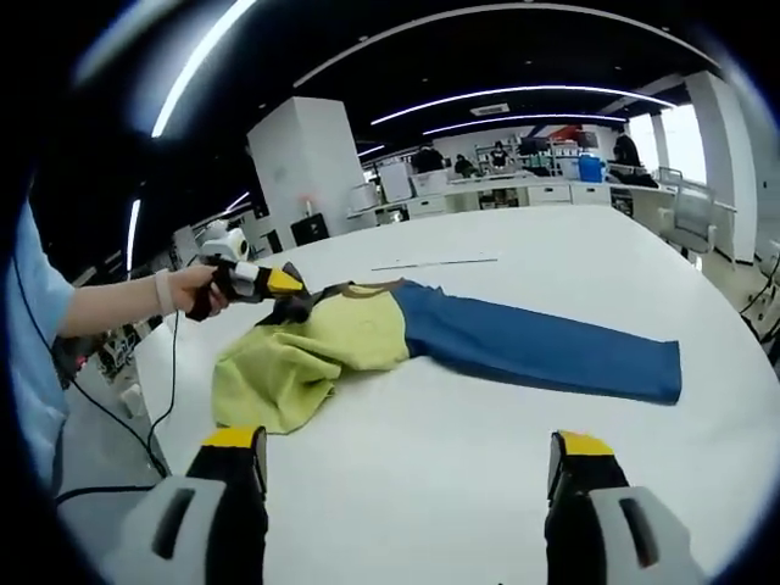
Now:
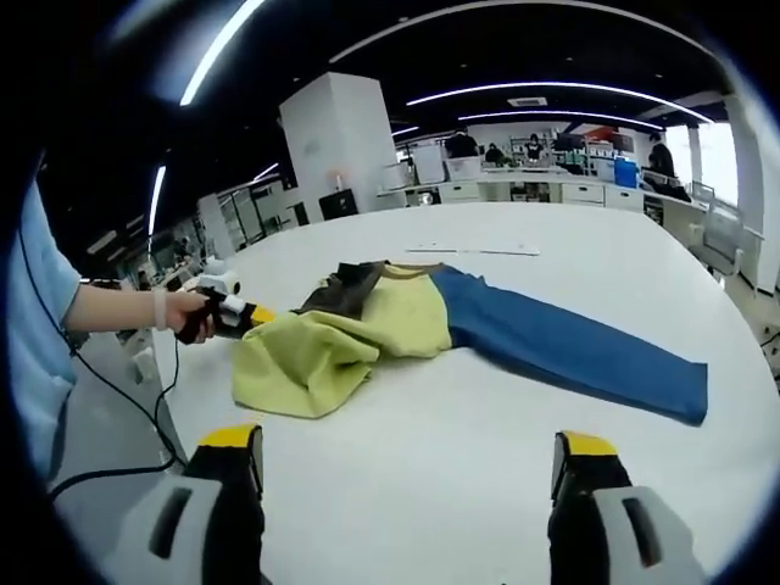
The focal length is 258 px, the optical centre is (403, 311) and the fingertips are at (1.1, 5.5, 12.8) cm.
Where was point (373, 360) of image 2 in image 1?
[336, 377]
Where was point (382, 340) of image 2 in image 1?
[342, 357]
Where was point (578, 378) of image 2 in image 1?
[541, 375]
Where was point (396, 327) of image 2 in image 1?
[356, 343]
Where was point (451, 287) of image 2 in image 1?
[411, 300]
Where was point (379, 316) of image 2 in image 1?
[340, 335]
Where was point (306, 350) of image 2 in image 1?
[274, 370]
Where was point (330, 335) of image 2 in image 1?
[295, 356]
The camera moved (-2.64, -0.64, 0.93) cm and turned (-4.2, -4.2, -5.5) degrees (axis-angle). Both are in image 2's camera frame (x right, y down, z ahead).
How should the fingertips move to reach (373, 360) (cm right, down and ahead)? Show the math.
In image 1: (336, 377)
Lens distortion: too large to triangulate
Estimated depth ≈ 26.4 cm
Right of the camera = (x - centre x) · depth / focal length = (373 - 403) · 26.4 / 258 = -3.1 cm
Down from the camera = (y - centre y) · depth / focal length = (360 - 311) · 26.4 / 258 = 5.0 cm
From the fingertips = (right, down, depth) - fingertips = (-3.1, 5.0, 26.4) - (1.1, 5.5, 12.8) = (-4.2, -0.5, 13.6) cm
Is that point where the fingertips would close? no
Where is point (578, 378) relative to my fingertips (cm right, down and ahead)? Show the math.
In image 1: (541, 375)
Lens distortion: too large to triangulate
Estimated depth ≈ 18.7 cm
Right of the camera ≈ 15.7 cm
Down from the camera ≈ 6.0 cm
From the fingertips = (right, down, depth) - fingertips = (15.7, 6.0, 18.7) - (1.1, 5.5, 12.8) = (14.6, 0.5, 5.9) cm
Is that point where the fingertips would close? no
